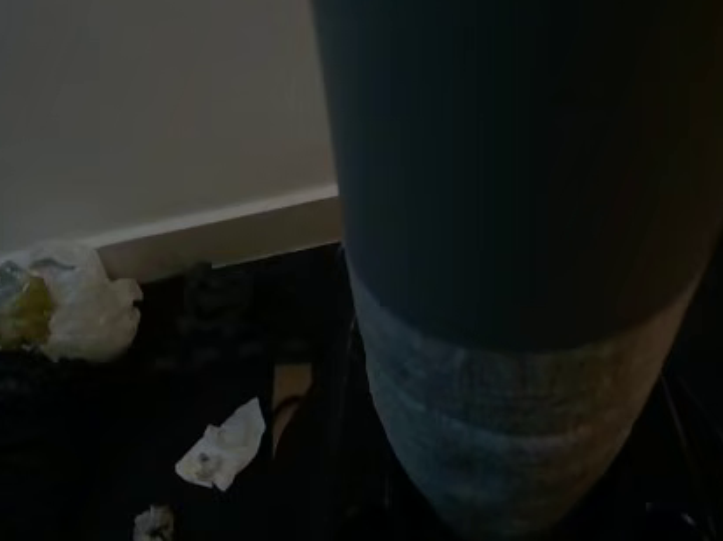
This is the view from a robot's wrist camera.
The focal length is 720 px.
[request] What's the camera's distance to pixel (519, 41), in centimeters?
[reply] 4.0
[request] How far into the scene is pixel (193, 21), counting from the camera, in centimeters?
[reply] 60.2
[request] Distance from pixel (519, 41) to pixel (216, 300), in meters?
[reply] 0.791
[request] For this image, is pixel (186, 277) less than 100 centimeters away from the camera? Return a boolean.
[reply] True
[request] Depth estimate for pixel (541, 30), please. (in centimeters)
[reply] 3.9
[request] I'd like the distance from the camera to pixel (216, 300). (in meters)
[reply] 0.812
